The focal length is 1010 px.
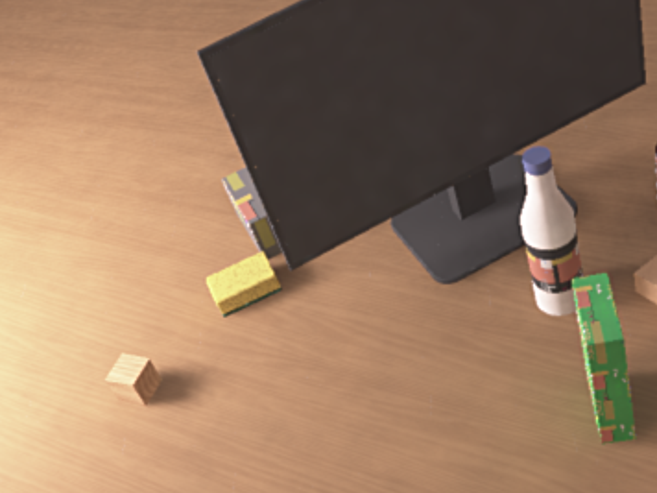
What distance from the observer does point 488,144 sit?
1316 millimetres

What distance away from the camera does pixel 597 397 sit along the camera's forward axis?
40.73 inches

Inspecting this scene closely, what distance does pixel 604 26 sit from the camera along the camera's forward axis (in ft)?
4.22

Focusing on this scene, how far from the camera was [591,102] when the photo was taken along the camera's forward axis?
1349mm
